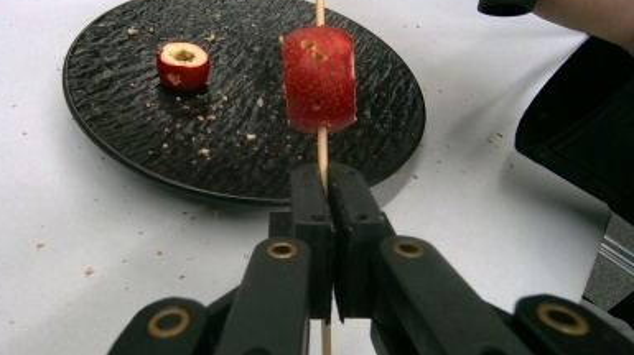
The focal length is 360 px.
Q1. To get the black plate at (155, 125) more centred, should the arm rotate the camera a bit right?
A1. no

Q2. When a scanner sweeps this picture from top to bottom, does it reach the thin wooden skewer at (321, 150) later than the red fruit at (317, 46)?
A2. yes

